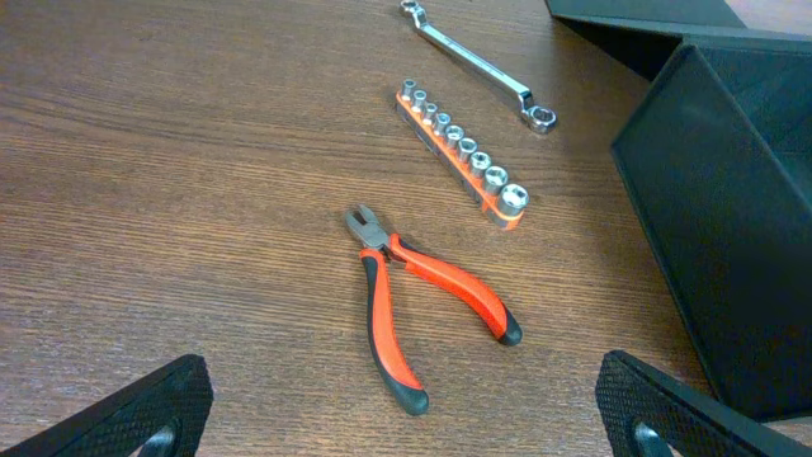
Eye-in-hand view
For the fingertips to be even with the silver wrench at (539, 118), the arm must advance 8.8 inches.
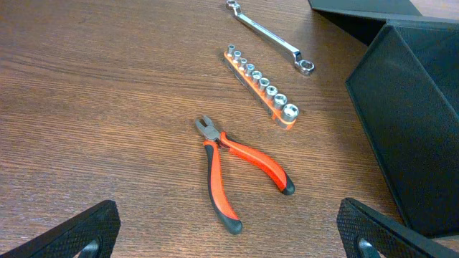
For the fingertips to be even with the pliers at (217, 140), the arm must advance 4.7 inches.
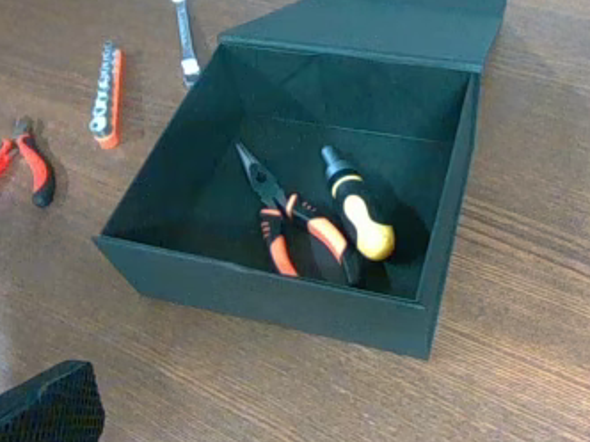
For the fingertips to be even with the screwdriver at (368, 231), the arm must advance 10.5 inches.
